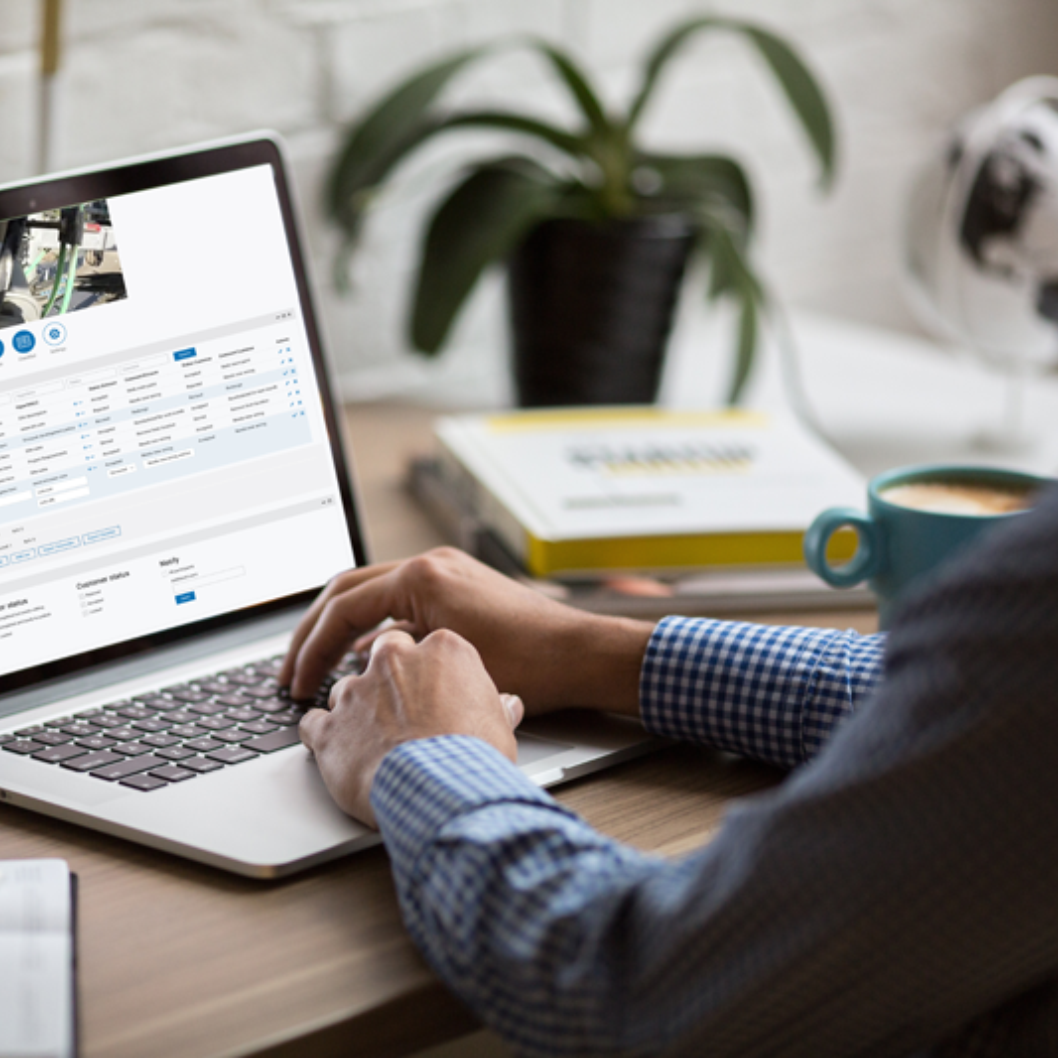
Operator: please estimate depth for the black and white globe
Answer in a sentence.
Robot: The camera is 152.4 centimetres from the black and white globe.
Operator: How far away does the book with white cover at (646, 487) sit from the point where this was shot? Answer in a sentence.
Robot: I'd say 134.1 centimetres.
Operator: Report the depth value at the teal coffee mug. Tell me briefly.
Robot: Roughly 116.5 centimetres.
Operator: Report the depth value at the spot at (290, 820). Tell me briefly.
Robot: 102.2 centimetres or so.
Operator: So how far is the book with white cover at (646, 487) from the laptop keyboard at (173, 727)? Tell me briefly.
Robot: roughly 36.4 centimetres
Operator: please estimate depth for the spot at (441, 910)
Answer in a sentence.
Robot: It's roughly 93.1 centimetres from the lens.
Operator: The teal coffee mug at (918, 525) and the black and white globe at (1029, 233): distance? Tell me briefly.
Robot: ~43.7 centimetres
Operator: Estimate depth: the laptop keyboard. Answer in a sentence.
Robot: Its depth is about 111.0 centimetres.
